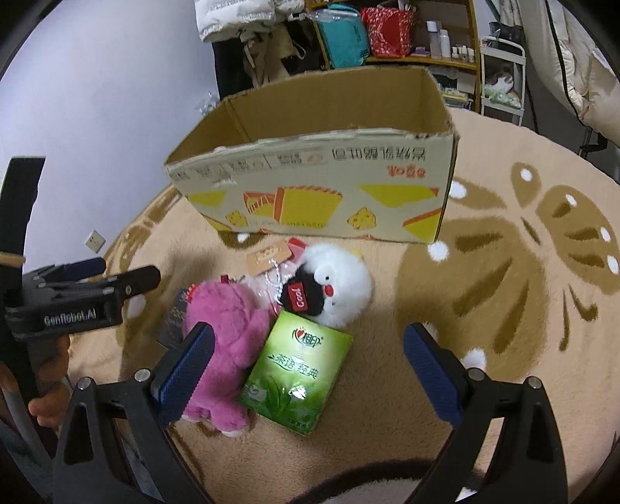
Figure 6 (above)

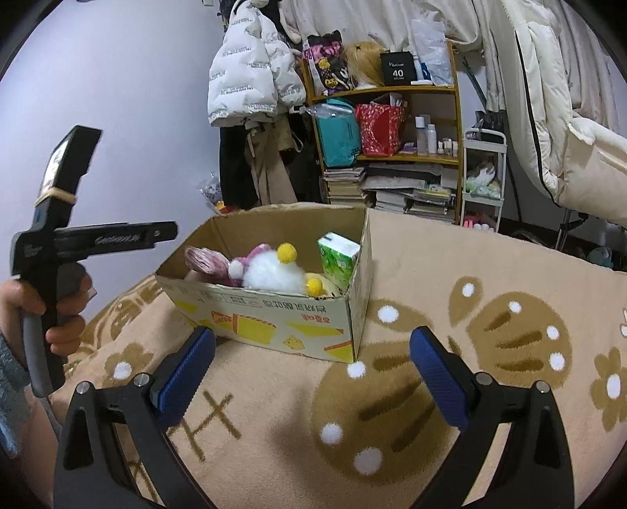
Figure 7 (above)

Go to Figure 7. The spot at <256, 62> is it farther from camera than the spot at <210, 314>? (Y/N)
Y.
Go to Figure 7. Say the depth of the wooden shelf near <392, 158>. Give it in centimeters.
97.9
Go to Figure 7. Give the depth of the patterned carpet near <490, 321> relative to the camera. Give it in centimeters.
23.3
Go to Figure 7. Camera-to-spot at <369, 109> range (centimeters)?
89.5
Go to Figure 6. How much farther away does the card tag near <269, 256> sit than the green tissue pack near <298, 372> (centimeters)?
6.6
